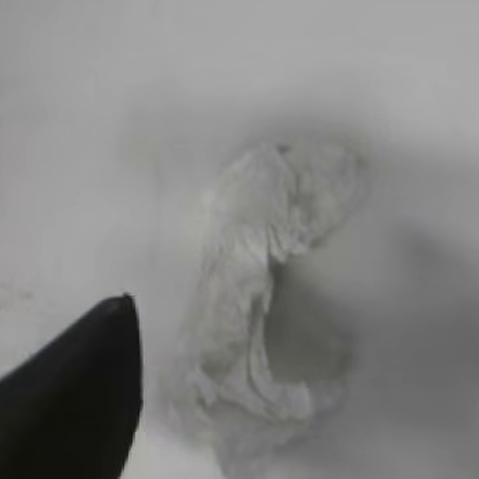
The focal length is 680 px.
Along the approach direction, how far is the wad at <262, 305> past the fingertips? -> 9.4 cm
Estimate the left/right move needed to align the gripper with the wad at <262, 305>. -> 1.6 cm left
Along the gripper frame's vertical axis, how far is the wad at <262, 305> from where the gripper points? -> 5.2 cm down
